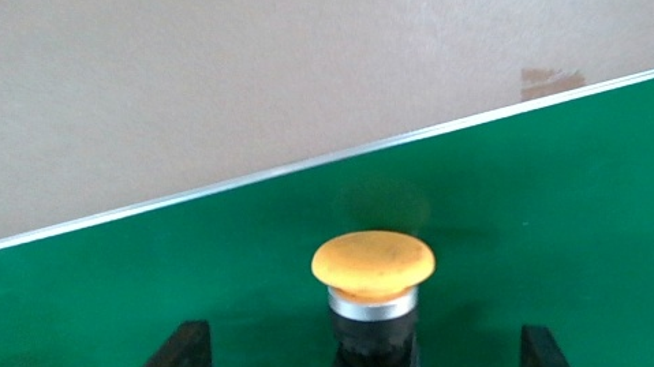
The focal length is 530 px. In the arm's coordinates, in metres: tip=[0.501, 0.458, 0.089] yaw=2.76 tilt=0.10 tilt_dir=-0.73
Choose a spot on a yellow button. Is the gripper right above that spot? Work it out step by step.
Yellow button: at (374, 269)
Where the gripper would land: (370, 338)
Error right in the picture ≈ 0.003 m
Error up in the picture ≈ 0.023 m
Picture right, in the arm's axes = (cos(yaw), sin(yaw)) = (cos(2.76), sin(2.76)) = (-0.928, 0.372)
Picture up, in the arm's axes = (-sin(yaw), cos(yaw)) = (-0.372, -0.928)
Move = error right × picture right + error up × picture up = 0.003 × (-0.928, 0.372) + 0.023 × (-0.372, -0.928) = (-0.011, -0.020) m
Target = tip + move = (0.501, 0.458) + (-0.011, -0.020) = (0.490, 0.438) m
Length of the move = √((-0.011)² + (-0.020)²) = 0.023 m
Lined up (within 0.02 m)? 0.023 ≥ 0.02, so no
